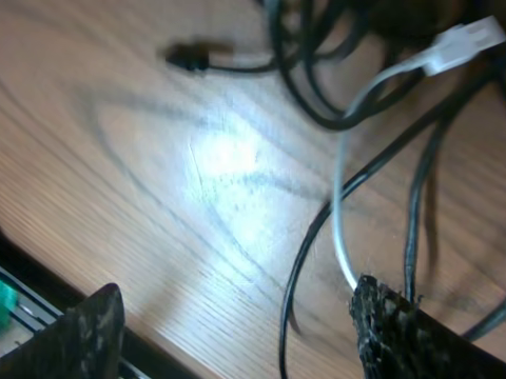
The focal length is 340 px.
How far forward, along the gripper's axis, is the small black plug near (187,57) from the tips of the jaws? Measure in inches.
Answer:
About 5.0 inches, forward only.
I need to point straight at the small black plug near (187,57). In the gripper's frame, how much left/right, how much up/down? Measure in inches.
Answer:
It's 0.9 inches left and 2.3 inches up in the gripper's frame.
